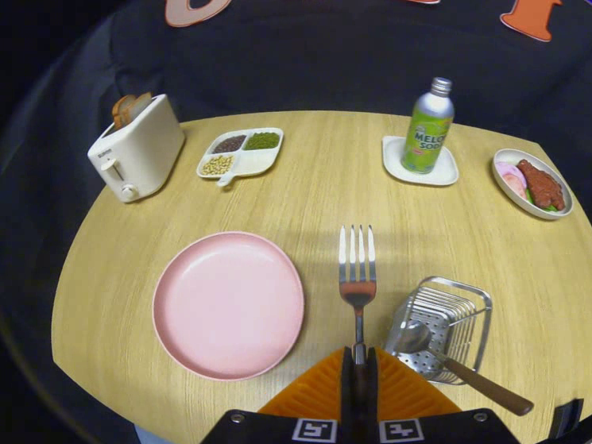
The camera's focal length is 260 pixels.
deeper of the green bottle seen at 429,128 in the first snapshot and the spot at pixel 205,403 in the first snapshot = The green bottle seen at 429,128 in the first snapshot
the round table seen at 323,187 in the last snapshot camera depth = 413 mm
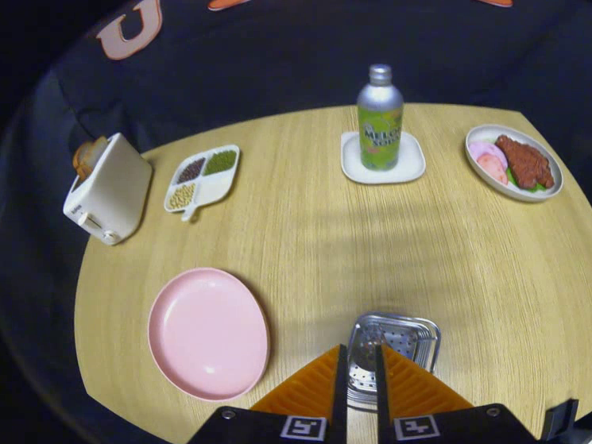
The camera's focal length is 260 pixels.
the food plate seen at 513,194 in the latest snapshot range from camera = 287 mm
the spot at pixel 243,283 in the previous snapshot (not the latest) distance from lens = 313 mm
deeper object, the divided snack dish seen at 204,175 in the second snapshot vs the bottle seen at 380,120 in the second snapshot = The divided snack dish
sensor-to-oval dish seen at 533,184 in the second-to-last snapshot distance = 327 mm
